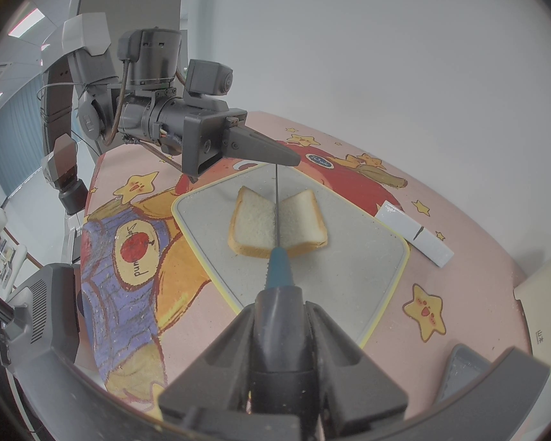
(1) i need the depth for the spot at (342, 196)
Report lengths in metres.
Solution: 0.243 meters
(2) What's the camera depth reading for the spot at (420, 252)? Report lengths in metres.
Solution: 0.174 meters
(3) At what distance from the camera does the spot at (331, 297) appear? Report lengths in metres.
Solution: 0.136 meters
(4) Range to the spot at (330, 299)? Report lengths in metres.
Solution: 0.135 meters
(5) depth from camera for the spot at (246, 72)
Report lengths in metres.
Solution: 0.548 meters
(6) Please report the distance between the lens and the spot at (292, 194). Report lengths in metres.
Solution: 0.232 meters
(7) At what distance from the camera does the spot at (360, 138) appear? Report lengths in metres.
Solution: 0.386 meters
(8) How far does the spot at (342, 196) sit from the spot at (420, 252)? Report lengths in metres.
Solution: 0.139 meters
